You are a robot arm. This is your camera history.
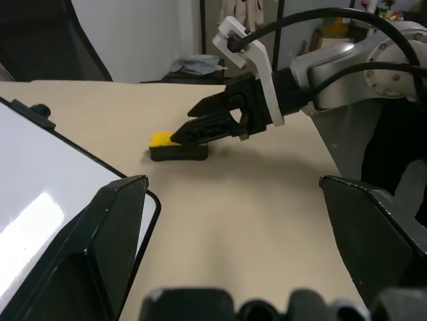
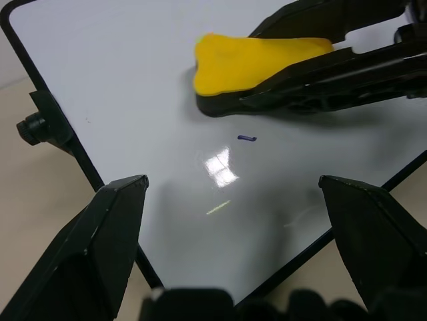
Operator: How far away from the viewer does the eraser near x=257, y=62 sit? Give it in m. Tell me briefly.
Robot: Somewhere near 0.124 metres.
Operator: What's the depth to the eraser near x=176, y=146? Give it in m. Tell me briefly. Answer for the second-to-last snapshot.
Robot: About 0.315 metres from the camera.
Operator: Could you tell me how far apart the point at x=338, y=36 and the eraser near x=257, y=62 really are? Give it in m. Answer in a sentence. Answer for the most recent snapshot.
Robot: It comes to 0.043 metres.
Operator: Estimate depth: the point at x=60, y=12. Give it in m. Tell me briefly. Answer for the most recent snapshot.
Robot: Roughly 0.145 metres.
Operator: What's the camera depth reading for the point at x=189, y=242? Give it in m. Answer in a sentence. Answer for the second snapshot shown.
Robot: The camera is 0.116 metres from the point at x=189, y=242.
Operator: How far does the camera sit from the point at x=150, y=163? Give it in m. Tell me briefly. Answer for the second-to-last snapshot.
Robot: Looks like 0.320 metres.
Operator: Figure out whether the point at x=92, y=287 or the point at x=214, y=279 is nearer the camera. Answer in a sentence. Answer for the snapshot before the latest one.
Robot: The point at x=92, y=287 is in front.
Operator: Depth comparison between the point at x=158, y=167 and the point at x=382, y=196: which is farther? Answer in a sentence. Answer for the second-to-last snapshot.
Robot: My answer is the point at x=158, y=167.
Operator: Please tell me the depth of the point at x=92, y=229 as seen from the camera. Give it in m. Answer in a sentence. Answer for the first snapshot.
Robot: I'd say 0.062 metres.
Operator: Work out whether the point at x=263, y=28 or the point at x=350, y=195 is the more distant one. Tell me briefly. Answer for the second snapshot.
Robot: the point at x=263, y=28
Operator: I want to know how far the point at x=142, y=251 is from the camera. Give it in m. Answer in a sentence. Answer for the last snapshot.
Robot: Its depth is about 0.112 metres.
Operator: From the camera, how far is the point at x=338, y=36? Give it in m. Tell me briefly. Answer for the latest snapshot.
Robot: Roughly 0.127 metres.
